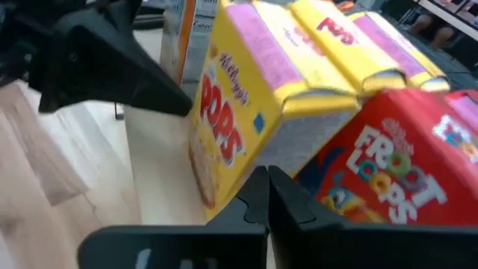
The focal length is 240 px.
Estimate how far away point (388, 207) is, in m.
0.11
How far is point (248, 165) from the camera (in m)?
0.11
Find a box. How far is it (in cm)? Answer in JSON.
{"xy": [279, 97], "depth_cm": 8.9}
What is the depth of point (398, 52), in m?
0.14
